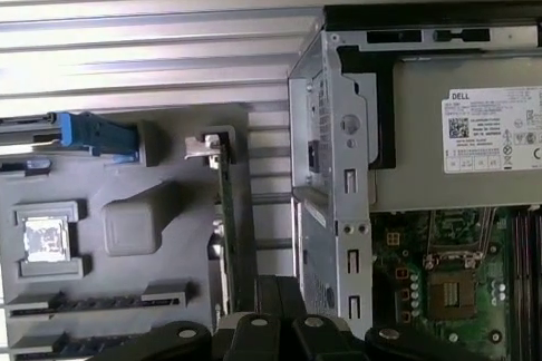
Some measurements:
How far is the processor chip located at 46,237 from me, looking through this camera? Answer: It's 36.0 cm away.
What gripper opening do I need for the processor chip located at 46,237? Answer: Probably around 3.7 cm.
